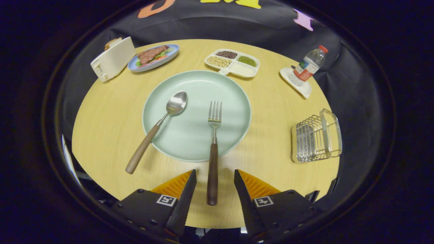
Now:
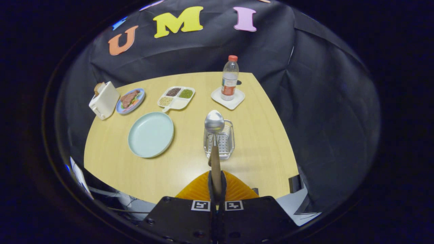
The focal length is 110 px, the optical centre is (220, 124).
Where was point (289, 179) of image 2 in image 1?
[332, 181]
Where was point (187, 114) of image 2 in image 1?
[255, 86]
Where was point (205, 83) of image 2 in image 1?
[265, 57]
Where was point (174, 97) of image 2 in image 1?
[232, 59]
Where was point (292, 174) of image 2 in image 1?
[334, 177]
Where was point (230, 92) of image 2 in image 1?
[306, 78]
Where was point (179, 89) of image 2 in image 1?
[235, 54]
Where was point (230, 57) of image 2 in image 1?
[320, 46]
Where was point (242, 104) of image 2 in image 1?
[310, 95]
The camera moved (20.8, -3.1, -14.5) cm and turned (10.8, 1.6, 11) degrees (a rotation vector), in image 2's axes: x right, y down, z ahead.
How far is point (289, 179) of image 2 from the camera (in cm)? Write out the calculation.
In image 1: (332, 181)
Lens distortion: too large to triangulate
Depth by eye: about 25.9 cm
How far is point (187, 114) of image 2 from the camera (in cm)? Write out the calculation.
In image 1: (255, 86)
Lens distortion: too large to triangulate
Depth by eye: about 43.1 cm
